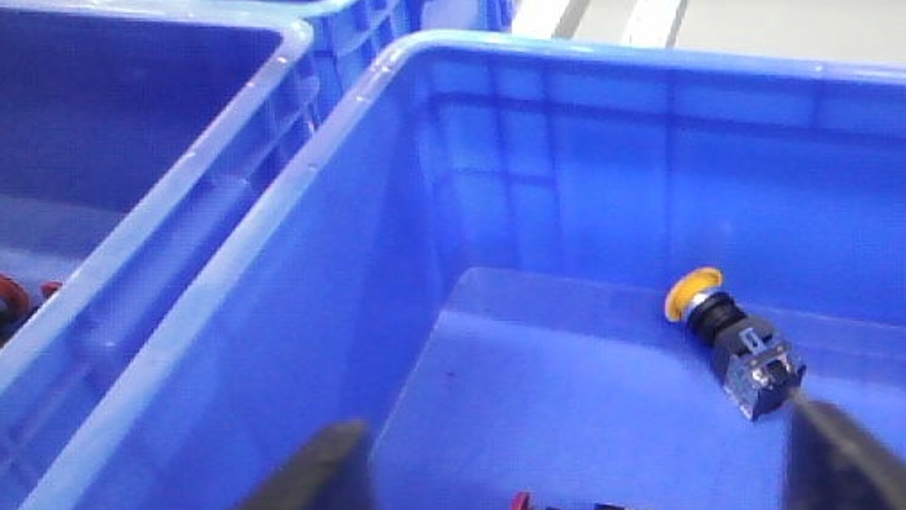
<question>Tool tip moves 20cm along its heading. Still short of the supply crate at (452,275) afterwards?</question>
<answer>yes</answer>
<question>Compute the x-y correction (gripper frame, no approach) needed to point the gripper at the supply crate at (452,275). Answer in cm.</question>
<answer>left 7 / down 14</answer>
